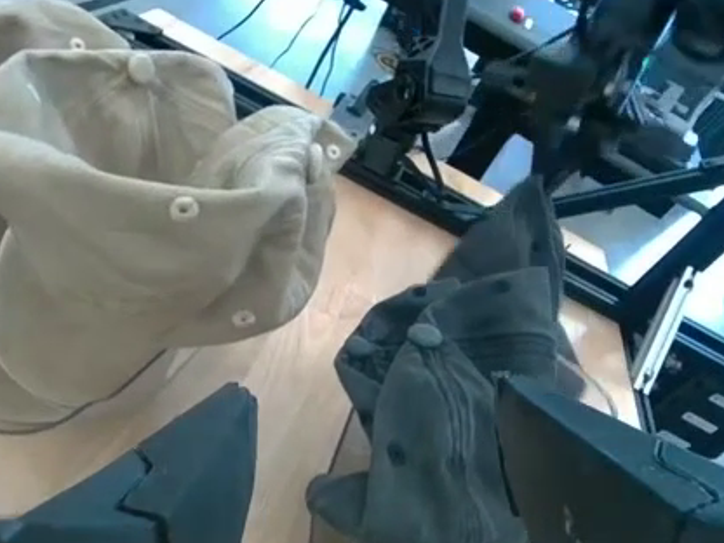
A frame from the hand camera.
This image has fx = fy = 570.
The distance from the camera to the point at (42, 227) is 18 centimetres.
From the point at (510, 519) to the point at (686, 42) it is 38 centimetres.
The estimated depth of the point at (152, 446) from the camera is 7 centimetres.
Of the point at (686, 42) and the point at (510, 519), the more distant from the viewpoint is the point at (686, 42).
